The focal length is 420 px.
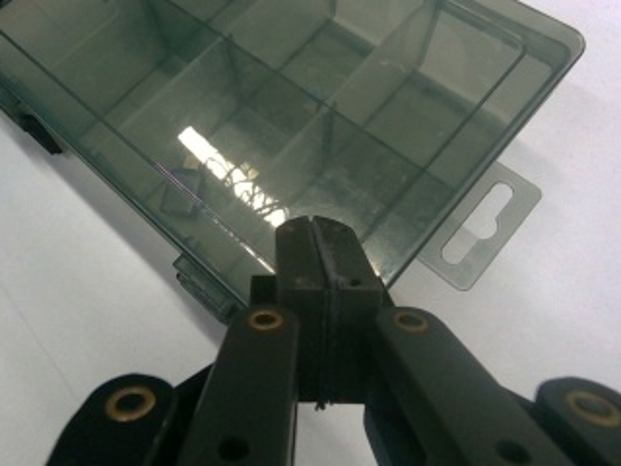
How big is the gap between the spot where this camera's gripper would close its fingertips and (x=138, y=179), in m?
0.062

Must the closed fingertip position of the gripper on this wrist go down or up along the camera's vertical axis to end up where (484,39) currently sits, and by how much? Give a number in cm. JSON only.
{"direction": "up", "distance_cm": 7.7}

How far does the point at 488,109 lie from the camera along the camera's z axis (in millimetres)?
134

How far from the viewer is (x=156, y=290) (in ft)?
0.528

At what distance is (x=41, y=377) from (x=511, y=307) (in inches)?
6.92

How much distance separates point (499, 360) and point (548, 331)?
2.1 centimetres

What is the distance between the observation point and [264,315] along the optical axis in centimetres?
7.4

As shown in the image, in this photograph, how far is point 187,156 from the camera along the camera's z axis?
6.86 inches

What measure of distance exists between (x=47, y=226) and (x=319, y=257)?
0.139 m

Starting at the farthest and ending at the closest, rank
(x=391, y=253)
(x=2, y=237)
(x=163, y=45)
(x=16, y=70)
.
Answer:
(x=163, y=45) > (x=2, y=237) > (x=16, y=70) > (x=391, y=253)

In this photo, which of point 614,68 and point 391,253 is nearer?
point 391,253

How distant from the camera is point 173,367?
0.496 feet

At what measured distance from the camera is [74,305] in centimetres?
15.9

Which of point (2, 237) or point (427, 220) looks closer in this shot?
point (427, 220)

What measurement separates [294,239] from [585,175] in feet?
0.449

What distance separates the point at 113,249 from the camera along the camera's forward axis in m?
0.167

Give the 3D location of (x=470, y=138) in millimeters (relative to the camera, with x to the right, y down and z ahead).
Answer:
(47, -28, 130)

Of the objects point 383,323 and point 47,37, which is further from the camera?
point 47,37

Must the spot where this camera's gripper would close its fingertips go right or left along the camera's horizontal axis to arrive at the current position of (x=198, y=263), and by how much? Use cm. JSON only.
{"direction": "left", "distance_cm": 3.3}

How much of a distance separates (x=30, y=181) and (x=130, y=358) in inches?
3.73

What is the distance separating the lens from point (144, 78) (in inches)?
7.50

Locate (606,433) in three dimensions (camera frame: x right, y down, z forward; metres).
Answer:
(0.036, 0.025, 0.055)

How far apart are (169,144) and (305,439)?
126 mm

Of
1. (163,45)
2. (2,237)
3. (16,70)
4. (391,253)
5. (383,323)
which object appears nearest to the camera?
(383,323)

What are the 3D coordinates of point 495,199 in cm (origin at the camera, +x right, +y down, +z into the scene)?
(5.7, -1.1, 13.7)

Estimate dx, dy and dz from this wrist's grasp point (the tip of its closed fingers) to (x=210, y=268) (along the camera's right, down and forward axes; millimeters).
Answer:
(-29, 4, 12)

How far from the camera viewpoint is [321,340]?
81 millimetres
